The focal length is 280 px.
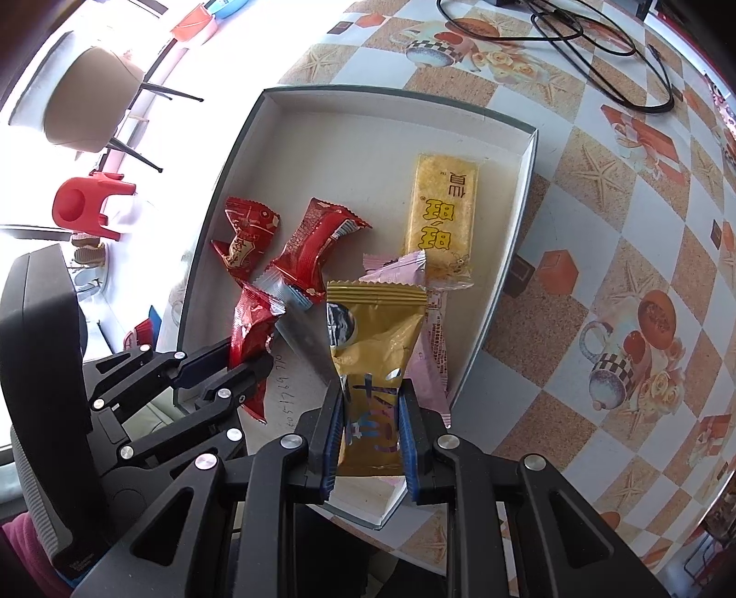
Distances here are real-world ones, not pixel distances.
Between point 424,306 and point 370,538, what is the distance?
0.739 ft

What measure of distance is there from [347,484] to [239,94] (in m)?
1.51

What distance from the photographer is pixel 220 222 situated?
0.635 ft

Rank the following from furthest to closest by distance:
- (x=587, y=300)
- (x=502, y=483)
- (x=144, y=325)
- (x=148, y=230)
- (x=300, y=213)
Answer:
(x=148, y=230)
(x=144, y=325)
(x=300, y=213)
(x=587, y=300)
(x=502, y=483)

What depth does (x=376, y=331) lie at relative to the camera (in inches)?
4.48

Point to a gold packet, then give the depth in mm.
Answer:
[373,350], 113 mm

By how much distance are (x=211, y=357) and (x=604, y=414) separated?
27.6 cm

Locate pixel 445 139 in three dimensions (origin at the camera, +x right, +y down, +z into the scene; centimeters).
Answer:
(5.2, -12.2, 16.6)

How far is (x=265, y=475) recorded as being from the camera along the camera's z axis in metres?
0.06

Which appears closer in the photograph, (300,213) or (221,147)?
(300,213)

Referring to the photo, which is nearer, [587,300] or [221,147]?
[587,300]

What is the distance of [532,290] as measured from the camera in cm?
16.2

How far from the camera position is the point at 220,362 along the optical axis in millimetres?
157

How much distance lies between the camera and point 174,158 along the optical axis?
1062 millimetres

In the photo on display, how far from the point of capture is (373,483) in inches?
7.61

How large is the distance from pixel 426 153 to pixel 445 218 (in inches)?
2.32

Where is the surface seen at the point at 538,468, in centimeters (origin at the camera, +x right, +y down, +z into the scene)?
(4.9, 4.5, 6.3)

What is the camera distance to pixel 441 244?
0.490 ft

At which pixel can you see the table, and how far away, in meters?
(598, 230), 0.144 meters
